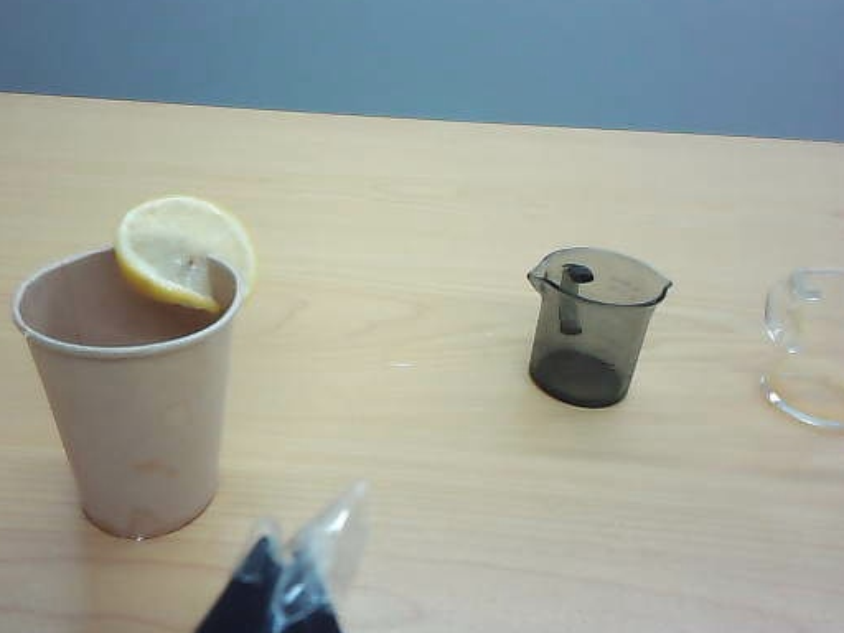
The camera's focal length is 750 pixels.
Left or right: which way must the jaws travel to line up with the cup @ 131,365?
Left
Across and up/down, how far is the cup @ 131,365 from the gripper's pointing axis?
0.061 m to the left; 0.061 m down
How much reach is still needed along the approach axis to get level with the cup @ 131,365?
0.125 m
